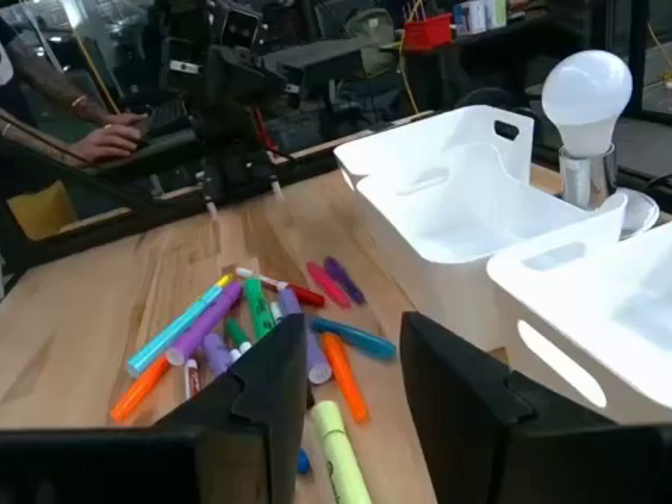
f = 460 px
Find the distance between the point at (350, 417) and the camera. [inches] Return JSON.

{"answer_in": 11.5}

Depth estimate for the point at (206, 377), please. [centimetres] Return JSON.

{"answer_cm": 35.7}

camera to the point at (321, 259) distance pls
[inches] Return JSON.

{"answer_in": 19.1}

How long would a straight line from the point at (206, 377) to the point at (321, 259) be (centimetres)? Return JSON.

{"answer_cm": 18.1}

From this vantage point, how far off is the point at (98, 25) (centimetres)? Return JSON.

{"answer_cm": 260.5}

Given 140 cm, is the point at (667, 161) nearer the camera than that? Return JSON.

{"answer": false}

